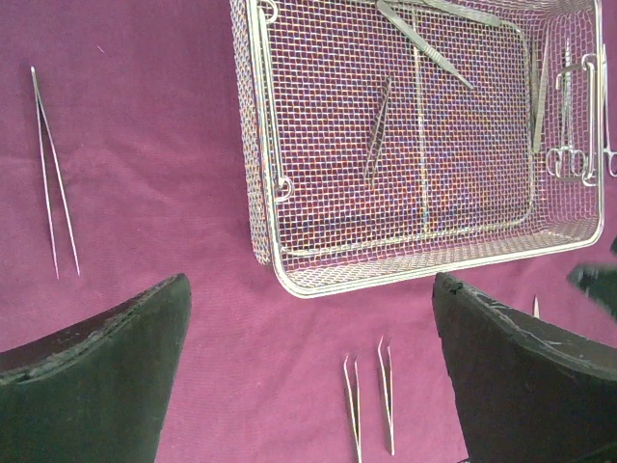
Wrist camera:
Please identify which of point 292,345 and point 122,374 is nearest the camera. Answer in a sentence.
In the comparison between point 292,345 and point 122,374, the closer to the camera is point 122,374.
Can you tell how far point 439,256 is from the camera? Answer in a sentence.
From where the picture was taken, point 439,256 is about 36.8 cm away.
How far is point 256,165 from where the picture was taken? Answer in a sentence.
The z-distance from the camera to point 256,165 is 27.5 cm.
